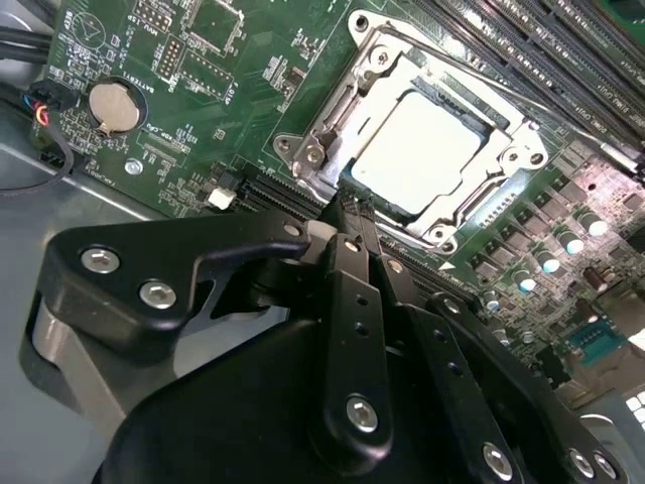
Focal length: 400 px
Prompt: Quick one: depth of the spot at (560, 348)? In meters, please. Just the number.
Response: 0.235

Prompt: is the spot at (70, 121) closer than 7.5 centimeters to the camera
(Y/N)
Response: N

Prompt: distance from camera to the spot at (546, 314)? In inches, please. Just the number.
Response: 8.6

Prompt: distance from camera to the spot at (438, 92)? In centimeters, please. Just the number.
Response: 15.5

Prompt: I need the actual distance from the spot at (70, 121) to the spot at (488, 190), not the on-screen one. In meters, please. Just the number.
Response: 0.183

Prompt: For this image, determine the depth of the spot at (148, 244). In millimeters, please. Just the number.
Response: 80

